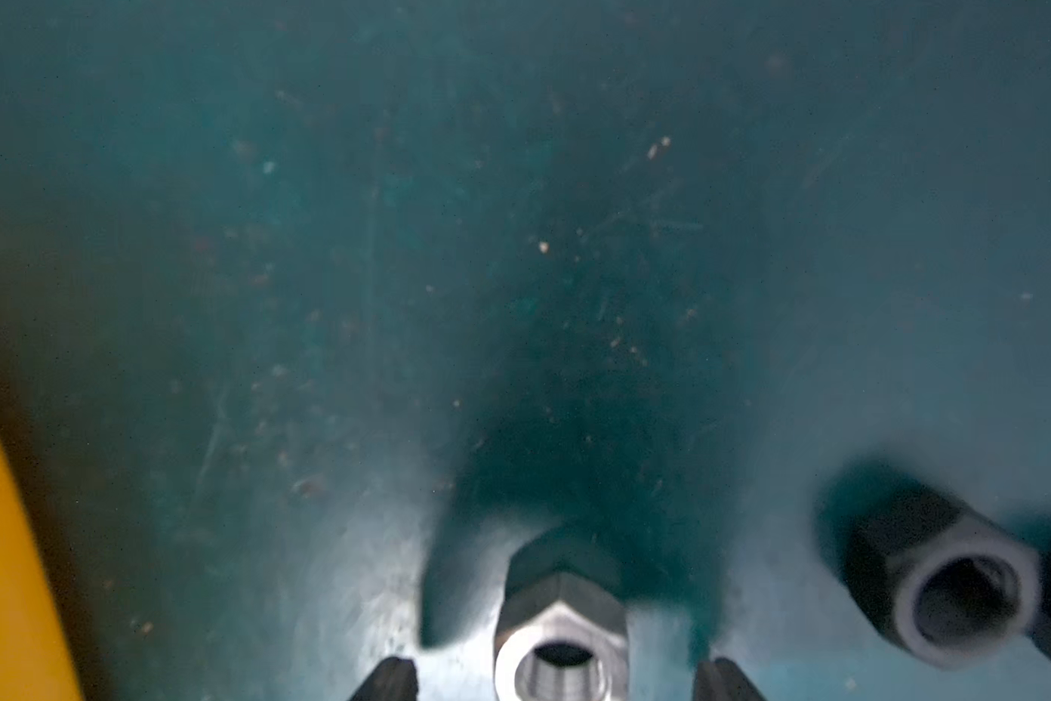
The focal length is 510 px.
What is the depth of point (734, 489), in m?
0.09
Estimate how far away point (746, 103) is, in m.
0.08
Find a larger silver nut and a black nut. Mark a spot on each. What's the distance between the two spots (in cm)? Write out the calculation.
Larger silver nut: pixel (561, 636), depth ≈ 8.7 cm
Black nut: pixel (944, 579), depth ≈ 9.2 cm
Difference across the image ≈ 7.0 cm
Depth difference = 9.2 − 8.7 = 0.5 cm
Straight-line distance = √(difference across the image² + depth difference²) = √(7.0² + 0.5²) = 7.0 cm
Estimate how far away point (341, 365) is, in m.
0.09
